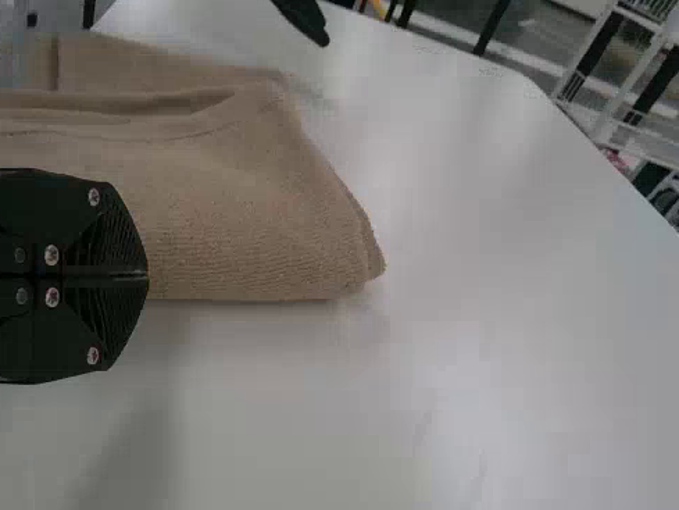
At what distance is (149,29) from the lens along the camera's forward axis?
0.51 m

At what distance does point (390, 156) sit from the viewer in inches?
18.93

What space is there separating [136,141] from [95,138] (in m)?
0.02

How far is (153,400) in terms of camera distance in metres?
0.21

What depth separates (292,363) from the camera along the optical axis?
0.25m

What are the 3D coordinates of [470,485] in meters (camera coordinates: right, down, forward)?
(0.057, 0.101, 0.235)

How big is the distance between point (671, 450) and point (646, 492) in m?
0.04

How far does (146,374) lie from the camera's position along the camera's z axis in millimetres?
222

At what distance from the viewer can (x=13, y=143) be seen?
0.829 feet

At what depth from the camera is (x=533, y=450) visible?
0.868 feet

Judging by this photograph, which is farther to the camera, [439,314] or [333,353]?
[439,314]

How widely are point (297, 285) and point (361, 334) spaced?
0.160 feet

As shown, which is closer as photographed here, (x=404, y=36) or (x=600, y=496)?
(x=600, y=496)

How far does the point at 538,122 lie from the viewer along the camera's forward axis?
72.2cm

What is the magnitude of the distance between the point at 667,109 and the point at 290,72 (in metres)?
6.93

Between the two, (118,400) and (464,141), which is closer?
(118,400)

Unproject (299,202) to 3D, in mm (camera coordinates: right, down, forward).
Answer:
(-20, -27, 278)
